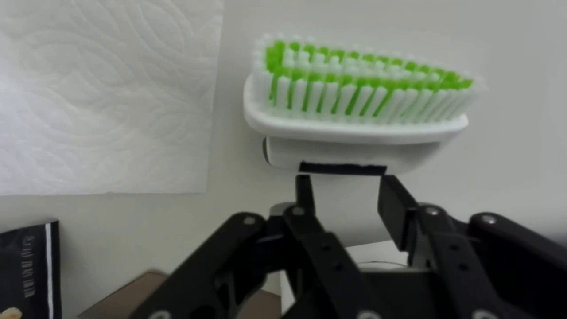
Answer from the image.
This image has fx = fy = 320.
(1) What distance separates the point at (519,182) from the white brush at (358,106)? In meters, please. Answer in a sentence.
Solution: The segment joining the point at (519,182) and the white brush at (358,106) has a length of 0.161 m.
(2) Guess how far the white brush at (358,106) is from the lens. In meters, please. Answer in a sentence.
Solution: The depth of the white brush at (358,106) is 0.123 m.
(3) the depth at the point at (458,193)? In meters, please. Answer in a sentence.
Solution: The point at (458,193) sits 0.219 m from the camera.
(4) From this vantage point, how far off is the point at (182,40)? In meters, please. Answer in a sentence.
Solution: The image puts the point at (182,40) at a depth of 0.146 m.
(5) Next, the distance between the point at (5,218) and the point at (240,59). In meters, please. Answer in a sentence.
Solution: Measured in 3D, the distance from the point at (5,218) to the point at (240,59) is 0.186 m.
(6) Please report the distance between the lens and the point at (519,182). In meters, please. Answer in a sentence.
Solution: The distance from the camera to the point at (519,182) is 0.216 m.
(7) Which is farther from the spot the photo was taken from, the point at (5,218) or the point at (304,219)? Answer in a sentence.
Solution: Of the point at (5,218) and the point at (304,219), the camera is farther from the point at (5,218).
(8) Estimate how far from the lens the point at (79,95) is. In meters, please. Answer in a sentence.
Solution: The point at (79,95) appears at a camera distance of 0.156 m.
